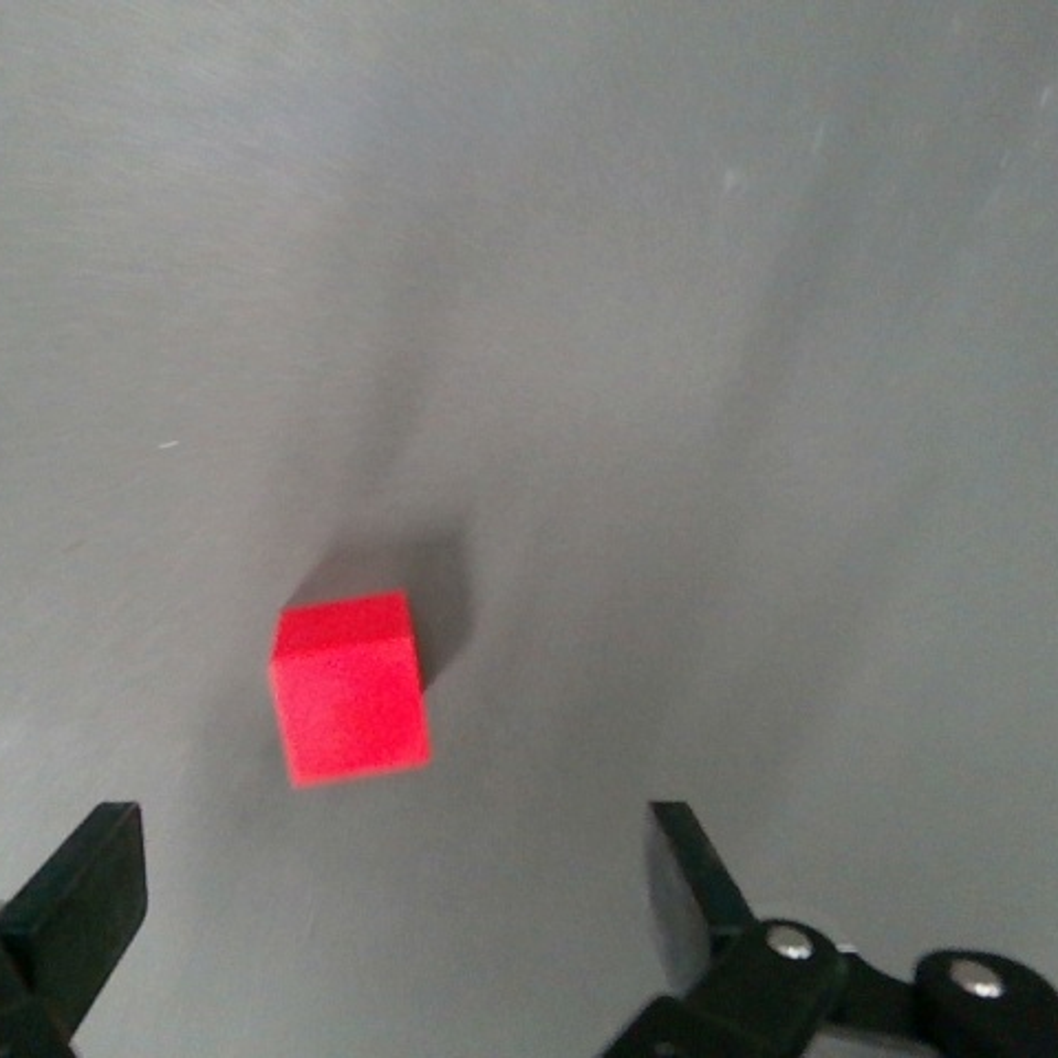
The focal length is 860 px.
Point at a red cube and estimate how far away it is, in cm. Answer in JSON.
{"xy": [347, 684], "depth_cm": 19.6}
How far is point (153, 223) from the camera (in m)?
0.207
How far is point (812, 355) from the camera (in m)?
0.232
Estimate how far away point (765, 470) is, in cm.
23.9
